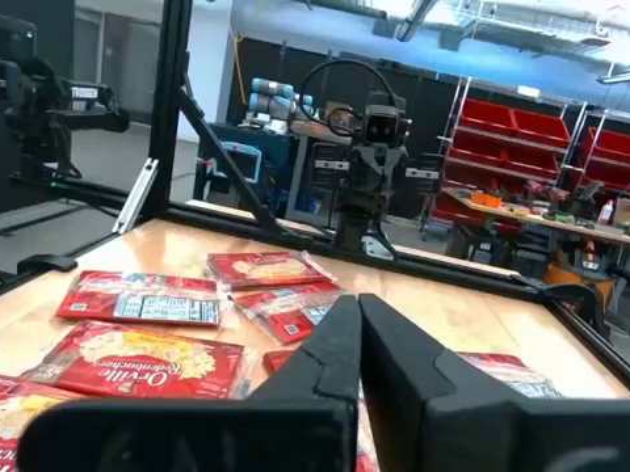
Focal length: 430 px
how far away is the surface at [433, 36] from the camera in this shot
about 4.85 m
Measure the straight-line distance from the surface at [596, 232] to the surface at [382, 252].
about 2.70 m
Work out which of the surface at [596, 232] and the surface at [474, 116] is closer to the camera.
the surface at [596, 232]
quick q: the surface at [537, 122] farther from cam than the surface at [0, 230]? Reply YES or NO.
YES
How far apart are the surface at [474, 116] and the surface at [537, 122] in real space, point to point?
about 0.59 m
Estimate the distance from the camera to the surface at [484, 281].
about 0.76 m
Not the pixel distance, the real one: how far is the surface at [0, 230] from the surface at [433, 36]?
about 4.57 m
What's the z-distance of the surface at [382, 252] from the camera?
about 0.78 m
